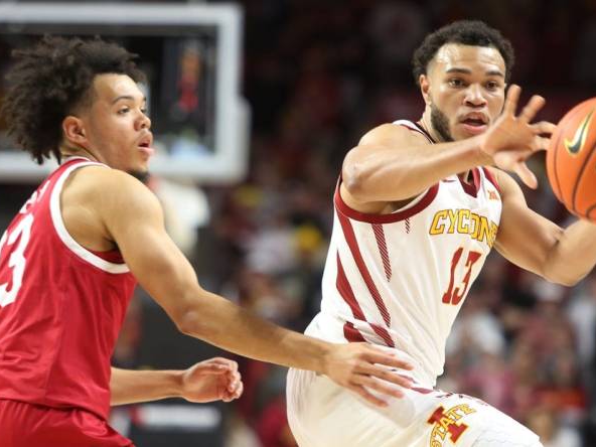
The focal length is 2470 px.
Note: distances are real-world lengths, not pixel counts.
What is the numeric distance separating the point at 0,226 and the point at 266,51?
7.66 m

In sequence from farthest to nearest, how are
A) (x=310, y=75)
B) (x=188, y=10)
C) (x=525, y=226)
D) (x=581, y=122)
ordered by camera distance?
(x=310, y=75) → (x=188, y=10) → (x=525, y=226) → (x=581, y=122)

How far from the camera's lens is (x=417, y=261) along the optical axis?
918 cm

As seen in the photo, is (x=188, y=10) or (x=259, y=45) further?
(x=259, y=45)

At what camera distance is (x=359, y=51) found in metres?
32.0

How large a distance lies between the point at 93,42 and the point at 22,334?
5.43 ft

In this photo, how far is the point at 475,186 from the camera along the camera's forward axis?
31.4ft

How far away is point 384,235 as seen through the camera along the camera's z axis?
9130mm

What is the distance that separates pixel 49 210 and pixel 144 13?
10769mm

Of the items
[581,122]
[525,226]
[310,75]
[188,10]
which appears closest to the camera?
[581,122]

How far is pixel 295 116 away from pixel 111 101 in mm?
21929

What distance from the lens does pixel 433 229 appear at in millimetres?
9144

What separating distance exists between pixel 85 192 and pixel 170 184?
37.0 ft

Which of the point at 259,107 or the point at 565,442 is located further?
the point at 259,107

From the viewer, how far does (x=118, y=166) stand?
8694mm

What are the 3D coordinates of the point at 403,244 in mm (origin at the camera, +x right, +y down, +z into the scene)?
(388, 76, 9130)

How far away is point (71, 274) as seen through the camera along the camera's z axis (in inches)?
311

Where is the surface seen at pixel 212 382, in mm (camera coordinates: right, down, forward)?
(-315, 587, 9167)

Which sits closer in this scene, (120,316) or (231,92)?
(120,316)

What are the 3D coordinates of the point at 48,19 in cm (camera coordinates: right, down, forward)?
(-189, -154, 1877)

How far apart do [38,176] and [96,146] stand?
10.3 metres

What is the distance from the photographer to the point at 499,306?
23.8 metres

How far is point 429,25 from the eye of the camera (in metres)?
31.8
